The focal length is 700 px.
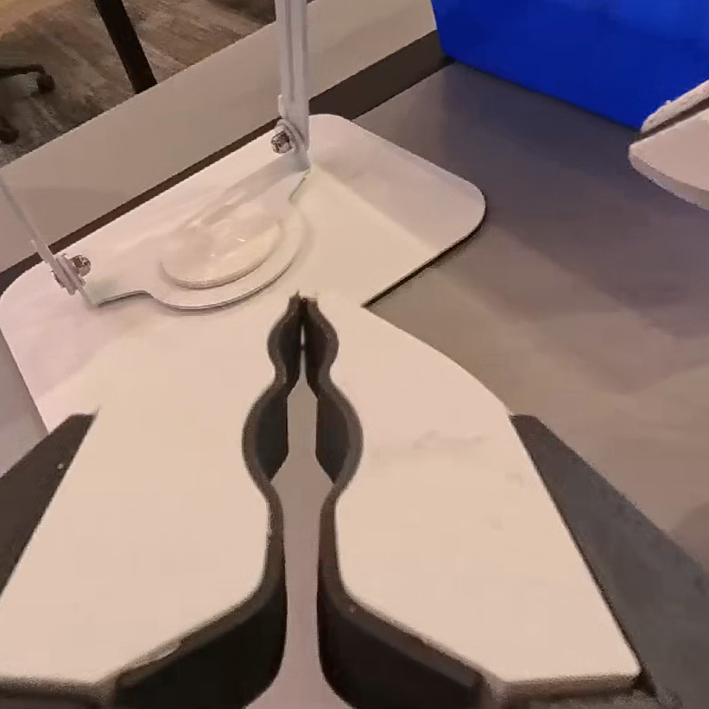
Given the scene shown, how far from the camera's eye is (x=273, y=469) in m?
0.11

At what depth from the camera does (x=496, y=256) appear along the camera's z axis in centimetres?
31.0

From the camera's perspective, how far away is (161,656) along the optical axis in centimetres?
6.3

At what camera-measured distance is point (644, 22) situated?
302 mm

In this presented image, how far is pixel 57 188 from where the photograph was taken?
446 millimetres

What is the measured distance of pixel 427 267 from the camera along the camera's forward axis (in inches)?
12.44

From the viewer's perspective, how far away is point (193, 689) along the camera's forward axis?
0.07 metres
